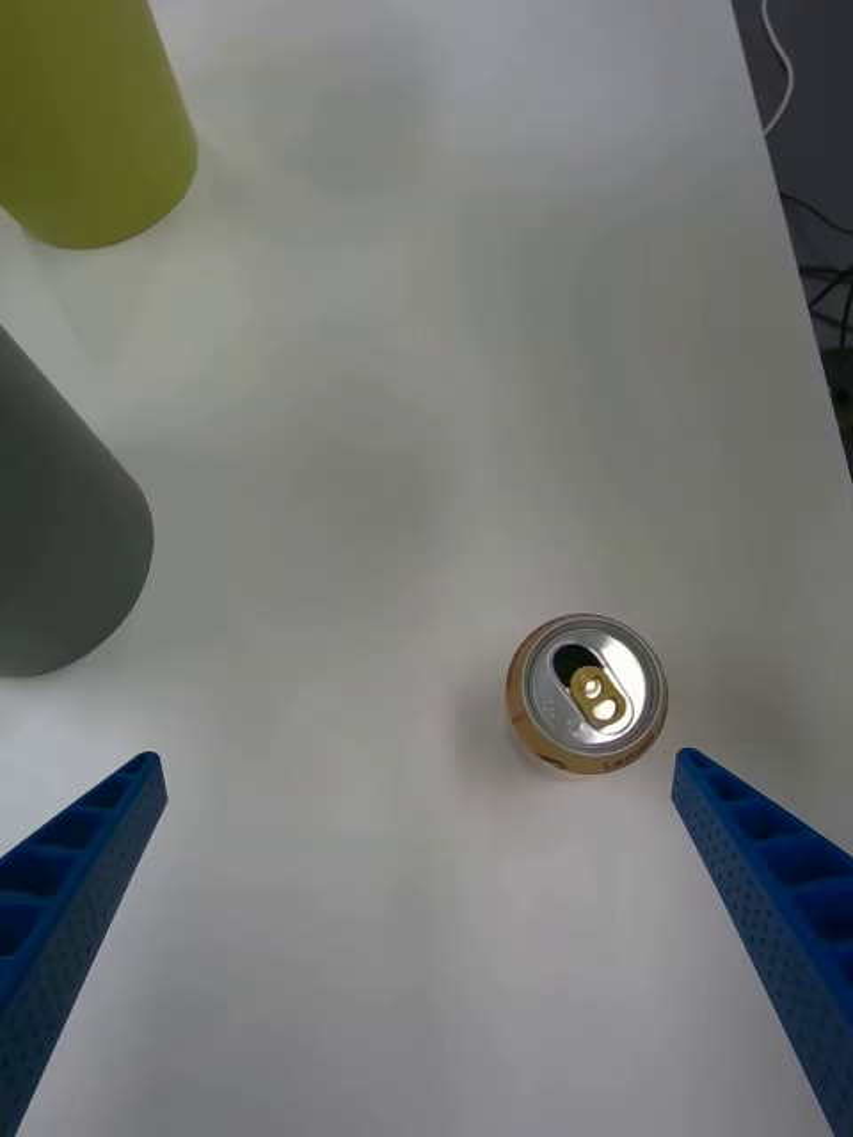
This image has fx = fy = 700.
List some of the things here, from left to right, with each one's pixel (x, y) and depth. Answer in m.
- gray cup: [77, 528]; 0.363 m
- yellow-green cup: [98, 144]; 0.466 m
- gold soda can: [587, 693]; 0.274 m
- black cable: [807, 270]; 1.367 m

